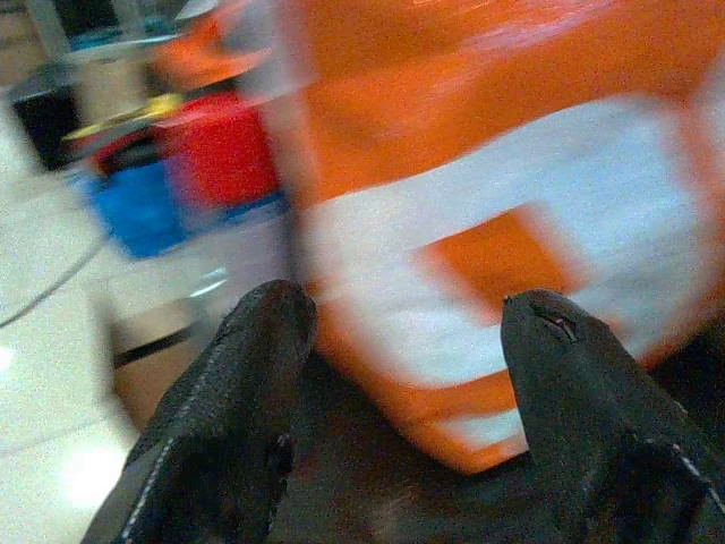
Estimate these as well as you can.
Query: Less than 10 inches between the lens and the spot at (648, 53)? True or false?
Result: true
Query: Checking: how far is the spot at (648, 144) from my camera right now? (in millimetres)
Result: 200 millimetres
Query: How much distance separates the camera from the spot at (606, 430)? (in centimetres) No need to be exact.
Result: 6 centimetres
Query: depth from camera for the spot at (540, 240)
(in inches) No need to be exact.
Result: 8 inches
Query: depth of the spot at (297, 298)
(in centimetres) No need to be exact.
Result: 9 centimetres
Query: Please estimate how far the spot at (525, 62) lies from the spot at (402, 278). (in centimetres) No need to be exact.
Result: 11 centimetres
